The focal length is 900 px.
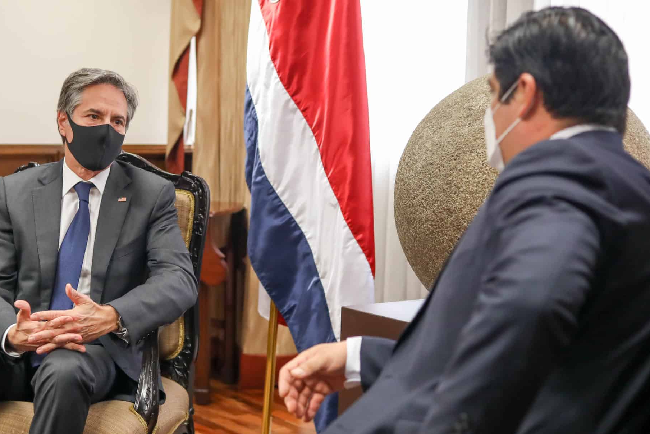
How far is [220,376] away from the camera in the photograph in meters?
4.71

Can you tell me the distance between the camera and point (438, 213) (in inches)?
96.8

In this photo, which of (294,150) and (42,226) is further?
(294,150)

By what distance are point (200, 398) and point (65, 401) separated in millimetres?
2207

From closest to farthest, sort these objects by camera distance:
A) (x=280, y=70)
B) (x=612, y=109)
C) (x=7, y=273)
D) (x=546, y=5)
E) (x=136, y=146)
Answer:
1. (x=612, y=109)
2. (x=7, y=273)
3. (x=280, y=70)
4. (x=546, y=5)
5. (x=136, y=146)

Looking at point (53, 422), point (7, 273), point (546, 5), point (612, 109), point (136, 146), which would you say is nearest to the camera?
point (612, 109)

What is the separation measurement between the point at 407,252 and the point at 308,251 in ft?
1.39

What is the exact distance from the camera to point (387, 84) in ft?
13.4

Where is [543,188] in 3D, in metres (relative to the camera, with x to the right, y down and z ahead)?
(0.27, -0.04, 1.12)

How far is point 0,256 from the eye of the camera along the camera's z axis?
2505mm

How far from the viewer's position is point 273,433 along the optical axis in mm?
3888

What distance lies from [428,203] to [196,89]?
2446mm

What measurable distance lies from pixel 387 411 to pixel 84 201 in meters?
1.52

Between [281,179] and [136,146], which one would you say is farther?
[136,146]

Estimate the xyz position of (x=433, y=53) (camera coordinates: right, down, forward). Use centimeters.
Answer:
(47, -71, 391)

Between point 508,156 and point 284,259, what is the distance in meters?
1.72

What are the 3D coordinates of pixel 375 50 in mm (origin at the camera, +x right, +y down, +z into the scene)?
(232, -764, 4117)

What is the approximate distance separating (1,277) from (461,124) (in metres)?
1.35

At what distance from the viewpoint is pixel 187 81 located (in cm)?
468

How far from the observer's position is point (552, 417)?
115 cm

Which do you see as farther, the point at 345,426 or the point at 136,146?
the point at 136,146

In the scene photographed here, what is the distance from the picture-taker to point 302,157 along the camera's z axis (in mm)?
2974

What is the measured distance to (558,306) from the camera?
1051 millimetres
